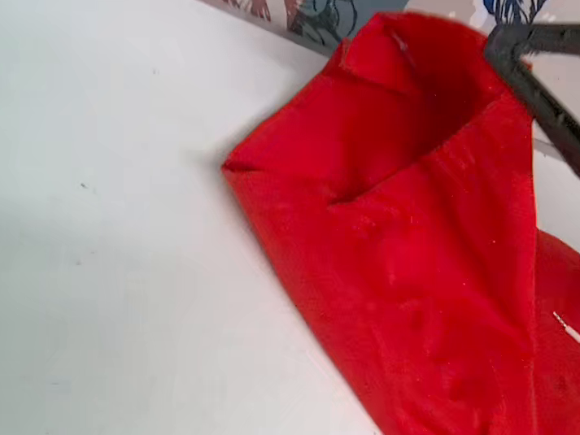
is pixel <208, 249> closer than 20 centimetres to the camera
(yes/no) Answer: No
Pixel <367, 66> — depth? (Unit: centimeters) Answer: 37.0
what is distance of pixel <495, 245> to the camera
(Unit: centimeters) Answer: 32.3
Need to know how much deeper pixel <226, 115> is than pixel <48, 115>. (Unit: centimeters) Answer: 6.6
